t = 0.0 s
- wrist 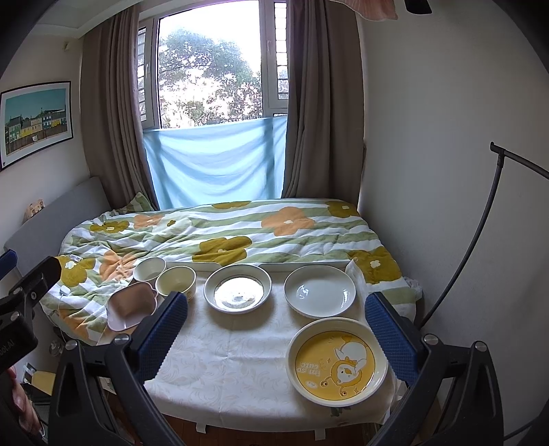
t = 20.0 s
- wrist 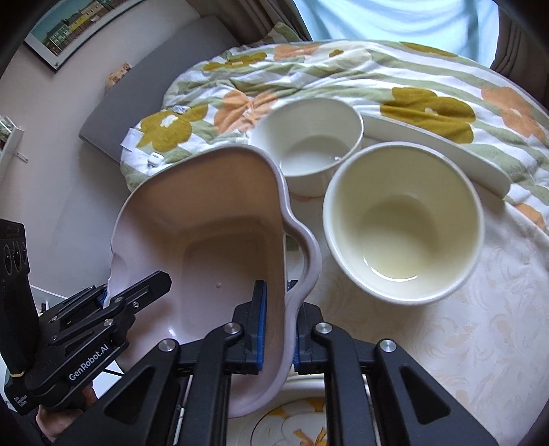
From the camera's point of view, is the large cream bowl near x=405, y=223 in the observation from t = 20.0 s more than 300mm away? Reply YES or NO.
NO
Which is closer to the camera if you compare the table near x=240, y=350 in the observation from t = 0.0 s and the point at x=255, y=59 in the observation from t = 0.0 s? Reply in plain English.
Closer: the table near x=240, y=350 in the observation from t = 0.0 s
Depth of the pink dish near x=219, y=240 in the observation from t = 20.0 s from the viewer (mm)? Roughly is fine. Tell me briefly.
Close to 167mm.
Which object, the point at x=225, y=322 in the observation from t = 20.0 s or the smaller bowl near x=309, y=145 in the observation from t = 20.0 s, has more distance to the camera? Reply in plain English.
The smaller bowl near x=309, y=145 in the observation from t = 20.0 s.
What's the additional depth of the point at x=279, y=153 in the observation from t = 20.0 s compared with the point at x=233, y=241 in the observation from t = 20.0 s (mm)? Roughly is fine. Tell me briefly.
Approximately 60mm.
